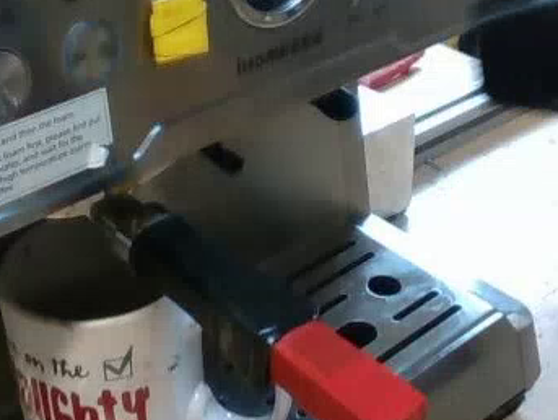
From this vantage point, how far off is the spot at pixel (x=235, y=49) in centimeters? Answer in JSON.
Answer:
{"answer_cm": 32.2}
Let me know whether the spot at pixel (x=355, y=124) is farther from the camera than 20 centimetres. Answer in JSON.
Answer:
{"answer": true}
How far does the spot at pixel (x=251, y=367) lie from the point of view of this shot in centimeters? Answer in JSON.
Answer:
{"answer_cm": 30.3}
